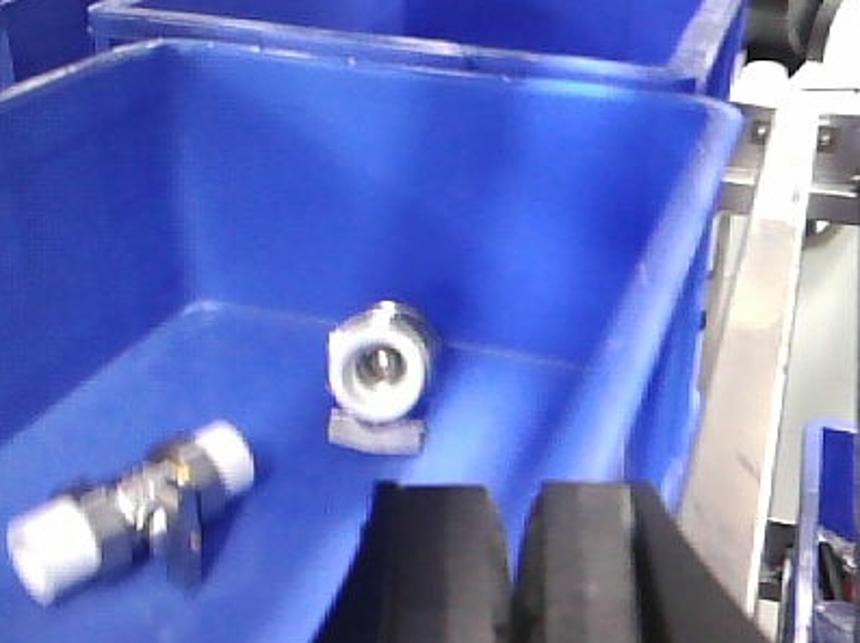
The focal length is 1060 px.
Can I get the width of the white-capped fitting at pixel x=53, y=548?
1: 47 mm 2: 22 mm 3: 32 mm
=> 3
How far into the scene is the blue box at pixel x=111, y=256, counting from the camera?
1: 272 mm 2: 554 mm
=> 2
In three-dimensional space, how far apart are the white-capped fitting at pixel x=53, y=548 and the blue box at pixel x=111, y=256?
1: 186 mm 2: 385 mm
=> 1
